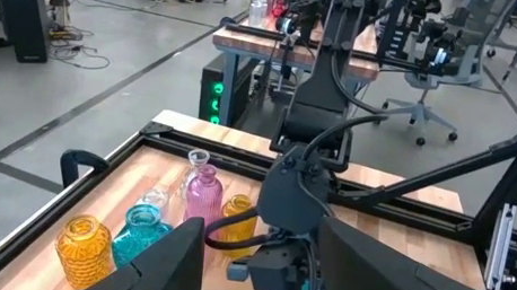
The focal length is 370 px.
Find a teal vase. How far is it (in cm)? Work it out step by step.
Pixel: (145, 229)
Endpoints: (112, 248), (160, 212)
Span in the image = sqrt((160 - 112)^2 + (248 - 212)^2) = 60 px
Physical span ≈ 7.9 cm
Distance = focal length * physical span / span in the image = 370 * 7.9 / 60 = 48.7 cm
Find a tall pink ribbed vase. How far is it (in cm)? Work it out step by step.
Pixel: (204, 191)
Endpoints: (186, 193), (221, 196)
Span in the image = sqrt((221 - 186)^2 + (196 - 193)^2) = 35 px
Physical span ≈ 5.8 cm
Distance = focal length * physical span / span in the image = 370 * 5.8 / 35 = 61.3 cm
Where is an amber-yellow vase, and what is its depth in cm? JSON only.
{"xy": [85, 238], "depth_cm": 48.5}
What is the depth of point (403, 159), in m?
2.717
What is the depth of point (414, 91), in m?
3.771
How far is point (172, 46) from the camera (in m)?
4.206
